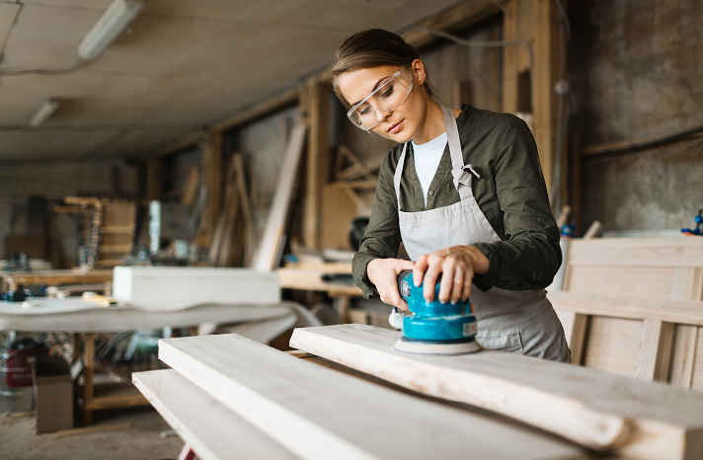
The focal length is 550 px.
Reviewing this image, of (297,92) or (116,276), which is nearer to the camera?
(116,276)

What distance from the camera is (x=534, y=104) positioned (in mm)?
3926

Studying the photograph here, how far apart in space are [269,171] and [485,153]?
719 centimetres

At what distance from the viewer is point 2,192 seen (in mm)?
11062

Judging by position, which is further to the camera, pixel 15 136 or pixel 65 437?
pixel 15 136

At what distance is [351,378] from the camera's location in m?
1.08

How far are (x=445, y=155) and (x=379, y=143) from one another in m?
4.50

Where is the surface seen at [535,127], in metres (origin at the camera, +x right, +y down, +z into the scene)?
(1.29, -0.72, 3.87)

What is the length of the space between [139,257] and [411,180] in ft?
13.3

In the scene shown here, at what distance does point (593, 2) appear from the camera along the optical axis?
3.92m

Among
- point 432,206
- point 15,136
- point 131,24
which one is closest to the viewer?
point 432,206

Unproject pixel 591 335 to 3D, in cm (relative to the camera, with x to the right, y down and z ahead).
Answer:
(121, 53, 277)

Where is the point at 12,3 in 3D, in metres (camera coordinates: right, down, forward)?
(-2.43, -1.62, 3.95)

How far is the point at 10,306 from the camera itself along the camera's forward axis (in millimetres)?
3465

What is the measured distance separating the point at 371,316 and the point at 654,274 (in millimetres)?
3287

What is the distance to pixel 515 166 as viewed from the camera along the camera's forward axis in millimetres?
1322

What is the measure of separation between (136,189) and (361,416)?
41.8 ft

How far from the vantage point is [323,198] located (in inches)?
262

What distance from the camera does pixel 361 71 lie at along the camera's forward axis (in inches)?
56.9

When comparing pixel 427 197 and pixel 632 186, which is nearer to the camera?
pixel 427 197

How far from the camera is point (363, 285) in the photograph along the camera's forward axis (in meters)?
1.50

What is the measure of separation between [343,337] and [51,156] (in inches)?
456

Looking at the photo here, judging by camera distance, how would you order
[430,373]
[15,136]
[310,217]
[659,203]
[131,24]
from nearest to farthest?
[430,373] < [659,203] < [131,24] < [310,217] < [15,136]
